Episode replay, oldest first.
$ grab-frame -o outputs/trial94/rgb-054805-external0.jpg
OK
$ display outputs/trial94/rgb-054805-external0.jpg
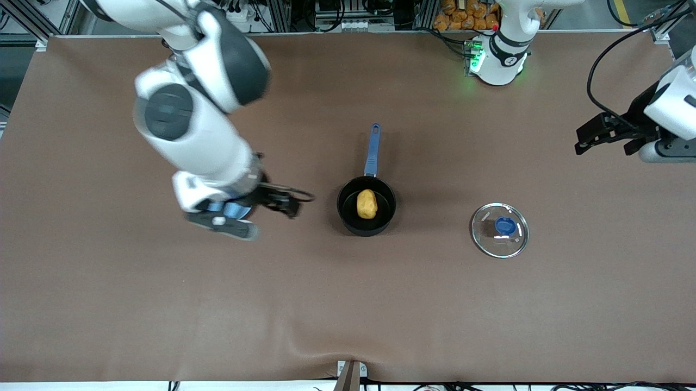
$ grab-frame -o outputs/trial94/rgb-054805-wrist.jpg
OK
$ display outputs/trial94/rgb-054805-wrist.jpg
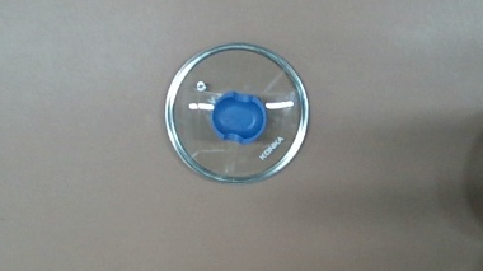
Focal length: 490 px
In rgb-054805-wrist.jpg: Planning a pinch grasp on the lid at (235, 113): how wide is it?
~0.173 m
